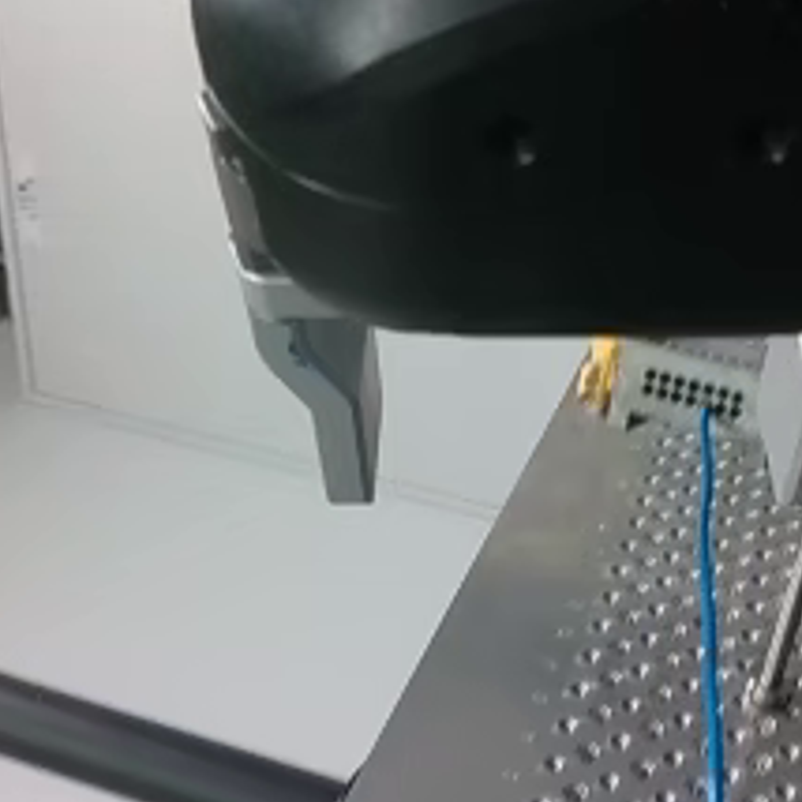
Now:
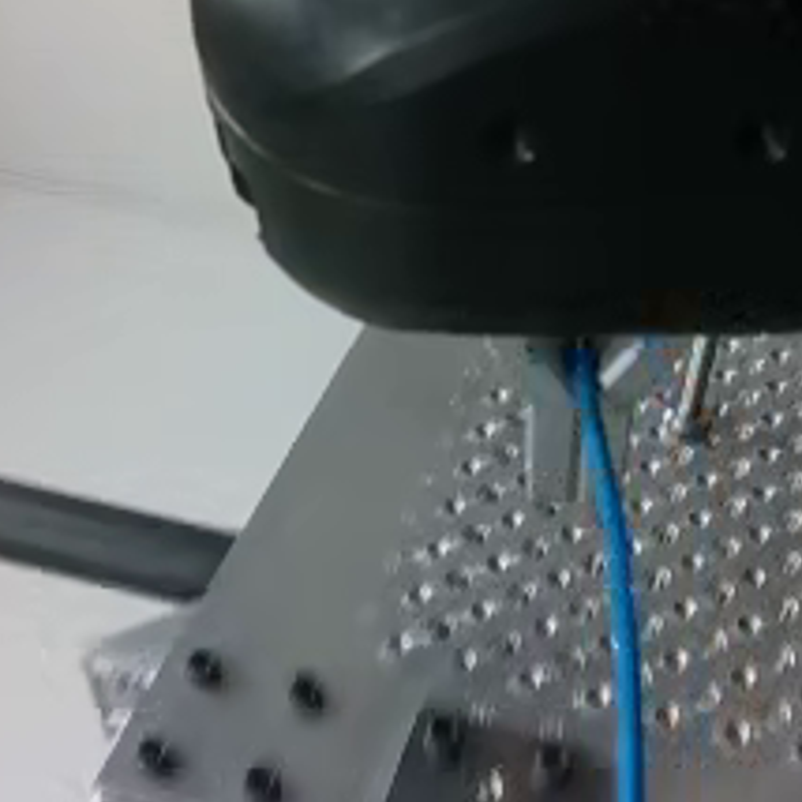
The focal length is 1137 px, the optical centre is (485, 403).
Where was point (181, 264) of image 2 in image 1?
[233, 495]
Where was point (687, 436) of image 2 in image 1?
[769, 707]
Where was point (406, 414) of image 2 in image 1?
[508, 670]
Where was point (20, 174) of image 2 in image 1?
[88, 402]
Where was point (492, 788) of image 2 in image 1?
out of view
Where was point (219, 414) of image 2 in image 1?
[259, 646]
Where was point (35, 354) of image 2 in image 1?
[85, 576]
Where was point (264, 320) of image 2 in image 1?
[308, 554]
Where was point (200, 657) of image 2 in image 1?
out of view
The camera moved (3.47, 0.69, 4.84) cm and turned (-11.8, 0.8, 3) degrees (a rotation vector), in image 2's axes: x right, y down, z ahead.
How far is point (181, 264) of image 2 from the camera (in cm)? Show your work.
Match in image 1: (233, 495)
Lens distortion: small
Corrected for the turn = (233, 495) rotated by (11.8, -0.8, -3) degrees = (214, 274)
Parallax in x = 214 − 181 = 33 px
Pixels from centre = 214 − 485 = -271 px
Depth = (focal length × move right − pixels from centre × move ahead) / parallax = (1137 × 3.47 − (-271) × 4.84) / 33 = (3945.39 − (-1311.64)) / 33 = 5257.03 / 33 = 159.3 cm
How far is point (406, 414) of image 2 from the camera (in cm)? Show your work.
Match in image 1: (508, 670)
Lens distortion: small
Corrected for the turn = (508, 670) rotated by (11.8, -0.8, -3) degrees = (499, 430)
Parallax in x = 499 − 406 = 93 px
Pixels from centre = 499 − 485 = 14 px
Depth = (focal length × move right − pixels from centre × move ahead) / parallax = (1137 × 3.47 − 14 × 4.84) / 93 = (3945.39 − 67.76) / 93 = 3877.63 / 93 = 41.7 cm
